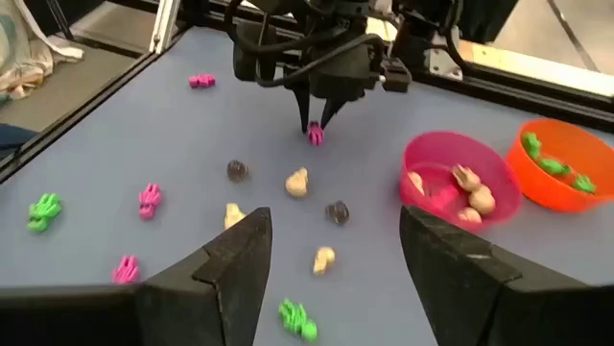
(1) How far is the pink trinket @ (x=127, y=272) from where the picture was taken?
A: 76 mm
B: 167 mm
C: 112 mm
D: 248 mm
Solution: D
(2) How far is the orange cup from where the picture was taken?
A: 561 mm
B: 178 mm
C: 382 mm
D: 261 mm
Solution: C
(3) how far up or down should you move the gripper, in its own frame, to line up on the pink trinket @ (x=127, y=272)?
A: 107 mm down
B: 107 mm up
Solution: A
(4) I need to center on the orange cup. Shift left or right?
A: left
B: right
Solution: B
(5) Left or right of the claw is the pink trinket @ (x=127, y=272)?
A: right
B: left
Solution: B
